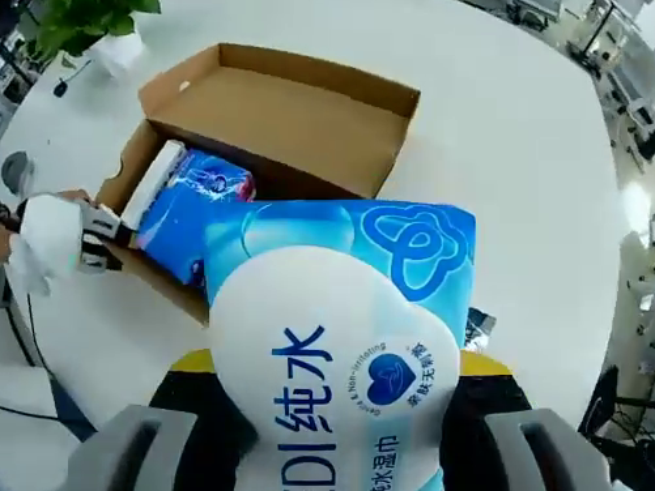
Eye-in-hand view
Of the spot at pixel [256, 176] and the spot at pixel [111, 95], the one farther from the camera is the spot at pixel [111, 95].
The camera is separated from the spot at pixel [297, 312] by 2.8 in.
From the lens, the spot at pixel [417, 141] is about 13.6 in away.
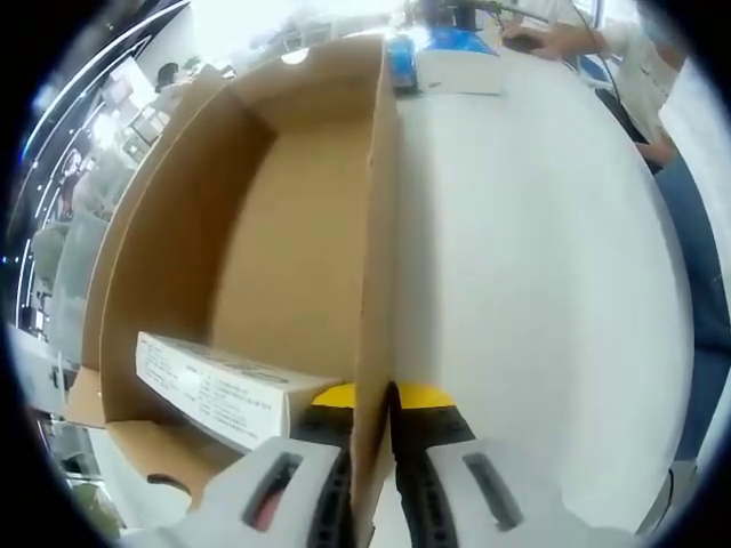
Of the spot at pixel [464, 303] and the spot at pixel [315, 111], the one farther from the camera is the spot at pixel [315, 111].
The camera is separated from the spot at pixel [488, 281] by 5.4 in.
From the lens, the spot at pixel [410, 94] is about 8.5 in away.
